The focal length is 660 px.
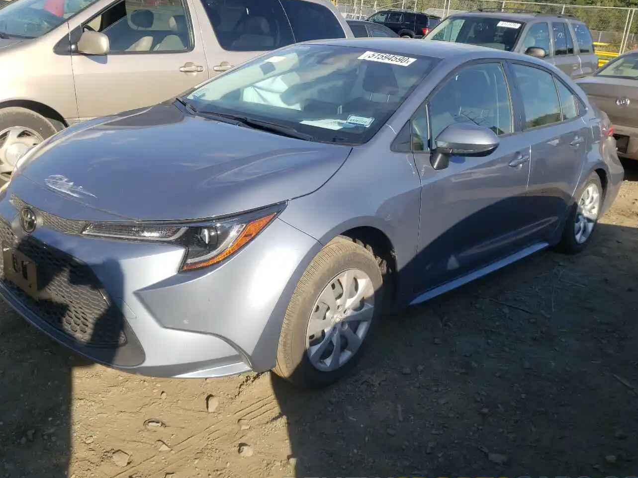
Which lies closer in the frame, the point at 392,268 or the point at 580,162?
the point at 392,268

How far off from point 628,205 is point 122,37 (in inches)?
212

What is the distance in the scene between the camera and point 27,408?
115 inches

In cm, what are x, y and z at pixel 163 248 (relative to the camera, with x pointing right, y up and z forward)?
(-62, -4, 263)

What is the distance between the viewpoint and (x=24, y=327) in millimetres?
3525

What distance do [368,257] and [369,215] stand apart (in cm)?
22

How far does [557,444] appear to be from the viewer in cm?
314

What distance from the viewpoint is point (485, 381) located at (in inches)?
140

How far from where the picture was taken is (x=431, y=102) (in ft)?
12.0

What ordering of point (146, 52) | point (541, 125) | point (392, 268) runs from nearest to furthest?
1. point (392, 268)
2. point (541, 125)
3. point (146, 52)

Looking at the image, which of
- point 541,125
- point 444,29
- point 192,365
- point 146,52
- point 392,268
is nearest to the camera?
point 192,365

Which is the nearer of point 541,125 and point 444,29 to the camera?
point 541,125

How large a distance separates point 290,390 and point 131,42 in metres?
3.86

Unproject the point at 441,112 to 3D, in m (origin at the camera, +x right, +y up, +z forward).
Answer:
(0.68, 0.71, 3.71)

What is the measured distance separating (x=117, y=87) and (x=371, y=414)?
12.5 feet

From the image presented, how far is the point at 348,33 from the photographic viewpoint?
23.0 ft

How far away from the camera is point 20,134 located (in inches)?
207

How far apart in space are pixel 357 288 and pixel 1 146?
3.48 metres

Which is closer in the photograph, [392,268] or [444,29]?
[392,268]

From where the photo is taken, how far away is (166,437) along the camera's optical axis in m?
2.89

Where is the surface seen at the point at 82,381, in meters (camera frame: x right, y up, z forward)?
(-1.13, -0.68, 3.16)

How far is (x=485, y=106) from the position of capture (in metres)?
4.09

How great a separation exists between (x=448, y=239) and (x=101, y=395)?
2025mm
